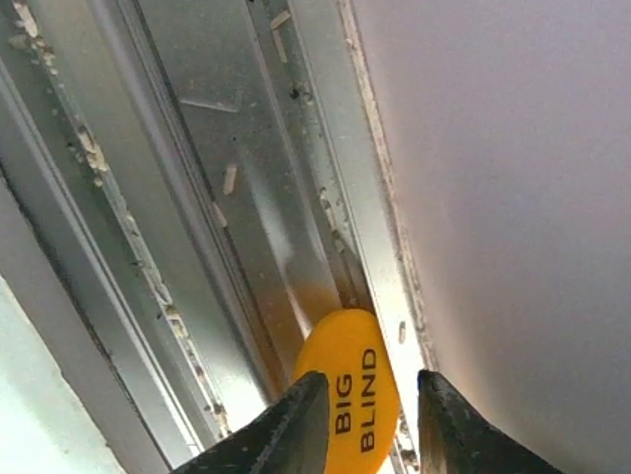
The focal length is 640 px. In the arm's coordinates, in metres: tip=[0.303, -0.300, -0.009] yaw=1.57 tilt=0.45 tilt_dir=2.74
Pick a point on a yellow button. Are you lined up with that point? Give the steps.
Yellow button: at (342, 352)
Spot straight below the gripper: (352, 349)
Offset right in the picture ≈ -0.002 m
Offset up in the picture ≈ 0.000 m
Picture right, in the arm's axes = (cos(yaw), sin(yaw)) = (cos(1.57), sin(1.57)) = (0.001, 1.000)
Picture up, in the arm's axes = (-sin(yaw), cos(yaw)) = (-1.000, 0.001)
Move = offset right × picture right + offset up × picture up = -0.002 × (0.001, 1.000) + 0.000 × (-1.000, 0.001) = (0.000, -0.002) m
Goal = tip + move = (0.303, -0.300) + (0.000, -0.002) = (0.303, -0.302) m
Length of the move = √(0.000² + (-0.002)²) = 0.002 m
Lined up (within 0.02 m)? 0.002 < 0.02, so yes
